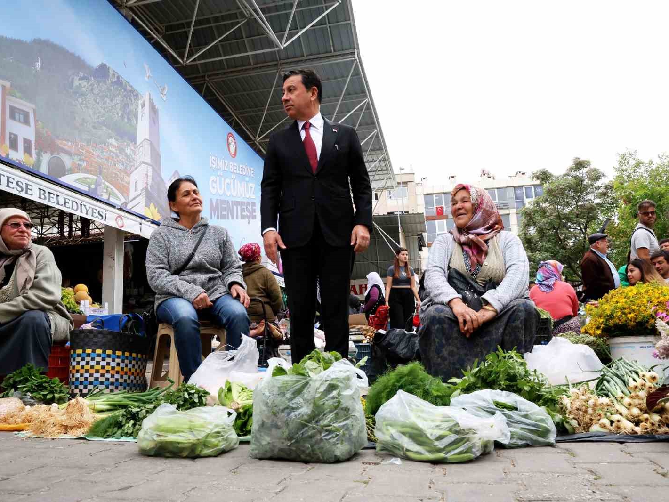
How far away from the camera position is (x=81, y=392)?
3763 millimetres

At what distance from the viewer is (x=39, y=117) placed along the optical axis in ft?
22.5

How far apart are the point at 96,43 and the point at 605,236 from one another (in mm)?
8025

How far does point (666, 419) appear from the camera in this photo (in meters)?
2.63

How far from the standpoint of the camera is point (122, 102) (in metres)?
8.72

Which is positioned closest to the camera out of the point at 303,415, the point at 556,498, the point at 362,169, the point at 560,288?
the point at 556,498

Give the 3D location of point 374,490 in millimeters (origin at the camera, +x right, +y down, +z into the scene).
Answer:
(133, 795, 1728)

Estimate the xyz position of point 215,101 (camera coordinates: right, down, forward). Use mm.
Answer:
(-4024, -5067, 17618)

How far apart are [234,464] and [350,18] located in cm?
1351

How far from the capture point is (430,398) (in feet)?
8.63

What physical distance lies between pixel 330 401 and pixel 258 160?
14.1m

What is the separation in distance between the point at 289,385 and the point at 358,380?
0.41m

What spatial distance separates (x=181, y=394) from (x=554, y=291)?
14.7ft

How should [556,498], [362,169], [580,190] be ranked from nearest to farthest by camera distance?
[556,498]
[362,169]
[580,190]

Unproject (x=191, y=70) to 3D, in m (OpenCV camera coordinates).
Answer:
(-4.31, -5.45, 15.74)

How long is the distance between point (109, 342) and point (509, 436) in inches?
111

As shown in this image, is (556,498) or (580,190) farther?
(580,190)

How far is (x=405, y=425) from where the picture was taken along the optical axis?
2.22 m

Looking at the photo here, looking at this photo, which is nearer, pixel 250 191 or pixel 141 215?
pixel 141 215

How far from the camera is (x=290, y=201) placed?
3.42m

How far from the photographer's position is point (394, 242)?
28091mm

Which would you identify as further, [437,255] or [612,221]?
[612,221]

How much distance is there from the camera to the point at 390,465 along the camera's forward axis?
2090 mm
